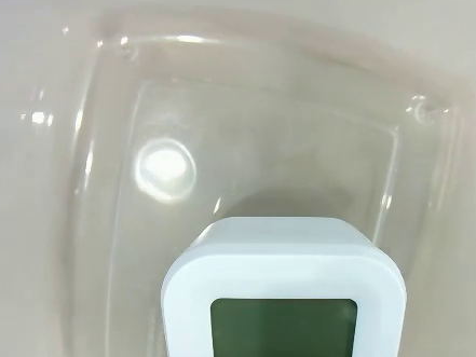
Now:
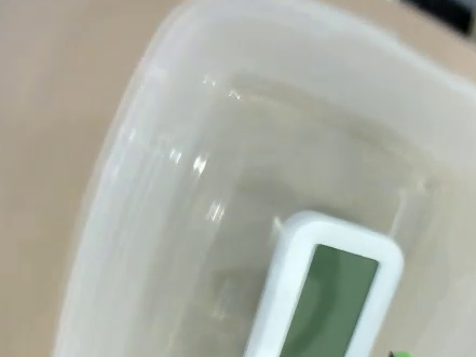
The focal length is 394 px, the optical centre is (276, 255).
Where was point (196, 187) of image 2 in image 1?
[86, 190]
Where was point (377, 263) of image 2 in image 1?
moved
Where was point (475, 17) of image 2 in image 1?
out of view
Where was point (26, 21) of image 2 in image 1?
out of view
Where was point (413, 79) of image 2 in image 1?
out of view
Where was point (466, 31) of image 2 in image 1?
out of view
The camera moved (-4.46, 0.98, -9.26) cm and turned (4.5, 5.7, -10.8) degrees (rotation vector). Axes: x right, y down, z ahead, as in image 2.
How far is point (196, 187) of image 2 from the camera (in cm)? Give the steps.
Same point in image 1: (86, 190)
Lens distortion: too large to triangulate
Estimated depth ≈ 24.9 cm
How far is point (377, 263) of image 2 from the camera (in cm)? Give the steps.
Same point in image 1: it moved, so can't triangulate
Estimated depth ≈ 22.0 cm
